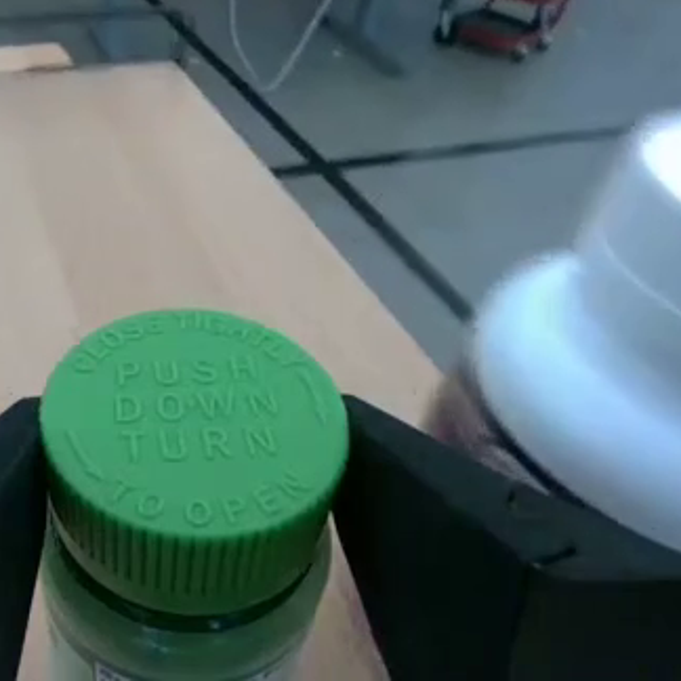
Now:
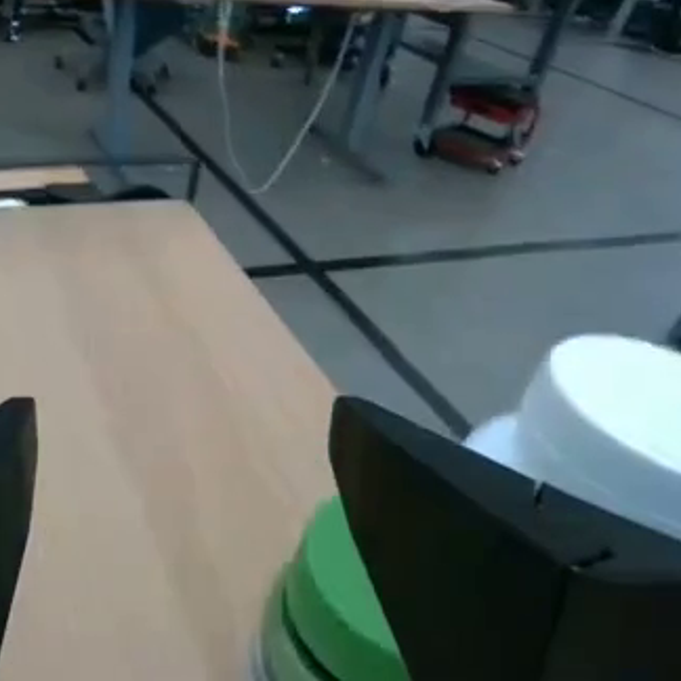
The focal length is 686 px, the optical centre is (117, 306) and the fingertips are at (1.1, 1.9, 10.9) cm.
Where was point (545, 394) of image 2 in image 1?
[632, 197]
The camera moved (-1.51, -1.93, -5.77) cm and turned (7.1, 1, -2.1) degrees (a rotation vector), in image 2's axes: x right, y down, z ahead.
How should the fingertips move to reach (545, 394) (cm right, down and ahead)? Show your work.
Same point in image 1: (632, 197)
Lens distortion: small
Corrected for the turn = (632, 197) rotated by (-7.1, -1, 2.1) degrees = (610, 302)
Parallax in y = 302 - 394 = -92 px
Pixels from centre = 302 - 306 = -4 px
Depth = (focal length * move down - pixels from centre * move ahead) / parallax = (686 * (-1.93) - (-4) * (-5.77)) / (-92) = (-1323.98 - 23.08) / (-92) = -1347.06 / (-92) = 14.6 cm
Right of the camera = (x - centre x) * depth / focal length = (545 - 117) * 14.6 / 686 = 9.1 cm
Down from the camera = (y - centre y) * depth / focal length = (394 - 306) * 14.6 / 686 = 1.9 cm
From the fingertips = (right, down, depth) - fingertips = (9.1, 1.9, 14.6) - (1.1, 1.9, 10.9) = (8.0, 0.0, 3.7) cm
Between the fingers? no
